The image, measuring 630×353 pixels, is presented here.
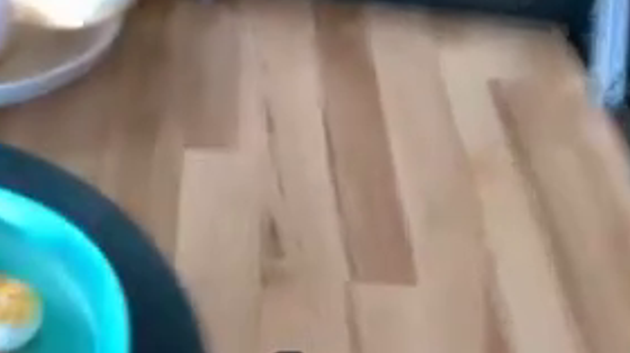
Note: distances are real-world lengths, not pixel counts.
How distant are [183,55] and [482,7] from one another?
0.276 metres

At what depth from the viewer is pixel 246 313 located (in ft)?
1.249

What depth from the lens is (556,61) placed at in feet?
2.058

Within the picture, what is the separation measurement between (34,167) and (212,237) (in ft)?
0.353

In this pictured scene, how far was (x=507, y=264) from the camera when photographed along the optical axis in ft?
1.422

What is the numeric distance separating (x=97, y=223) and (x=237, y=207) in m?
0.077

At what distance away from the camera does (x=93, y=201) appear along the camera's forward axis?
16.60 inches

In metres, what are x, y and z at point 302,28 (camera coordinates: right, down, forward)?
(-0.007, -0.115, 0.599)

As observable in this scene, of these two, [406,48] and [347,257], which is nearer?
[347,257]

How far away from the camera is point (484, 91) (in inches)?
22.60

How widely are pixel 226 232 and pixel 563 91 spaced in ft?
1.063

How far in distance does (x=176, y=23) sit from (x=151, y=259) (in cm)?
23.7

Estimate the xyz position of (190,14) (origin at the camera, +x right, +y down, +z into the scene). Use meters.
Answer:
(-0.092, -0.121, 0.589)

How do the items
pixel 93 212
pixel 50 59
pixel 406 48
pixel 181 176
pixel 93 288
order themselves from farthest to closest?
1. pixel 406 48
2. pixel 50 59
3. pixel 181 176
4. pixel 93 212
5. pixel 93 288

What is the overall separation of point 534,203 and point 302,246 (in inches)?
6.55

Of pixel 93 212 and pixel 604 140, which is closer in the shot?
pixel 93 212

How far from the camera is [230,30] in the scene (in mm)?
582

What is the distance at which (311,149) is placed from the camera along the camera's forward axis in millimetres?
489

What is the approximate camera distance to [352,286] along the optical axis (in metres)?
0.403

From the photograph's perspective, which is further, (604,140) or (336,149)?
(604,140)

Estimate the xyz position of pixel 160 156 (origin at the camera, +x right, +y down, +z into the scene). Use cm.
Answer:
(-9.2, -1.1, 46.2)

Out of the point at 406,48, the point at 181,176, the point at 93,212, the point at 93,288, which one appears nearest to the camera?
the point at 93,288

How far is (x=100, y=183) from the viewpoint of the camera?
1.438ft
